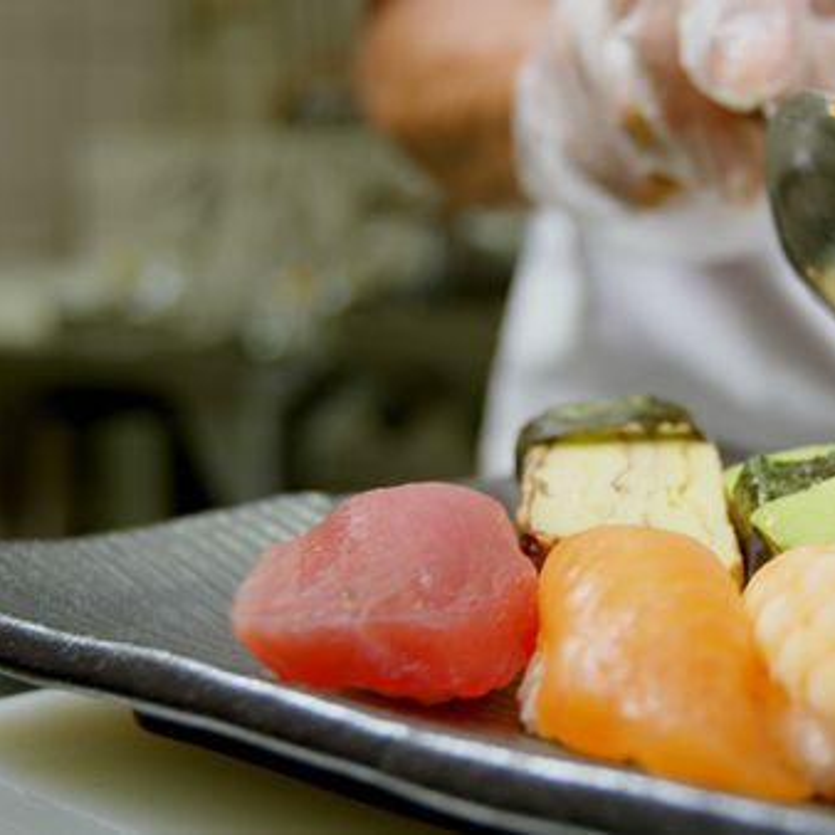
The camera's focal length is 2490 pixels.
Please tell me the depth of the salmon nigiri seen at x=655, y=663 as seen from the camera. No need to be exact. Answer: Around 34 centimeters
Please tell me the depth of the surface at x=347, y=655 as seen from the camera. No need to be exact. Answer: Around 35 centimeters
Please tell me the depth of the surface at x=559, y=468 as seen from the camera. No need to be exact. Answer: Around 43 centimeters
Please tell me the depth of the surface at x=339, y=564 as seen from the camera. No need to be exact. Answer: Around 36 centimeters
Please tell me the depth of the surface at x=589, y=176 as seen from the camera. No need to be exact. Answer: Around 55 centimeters
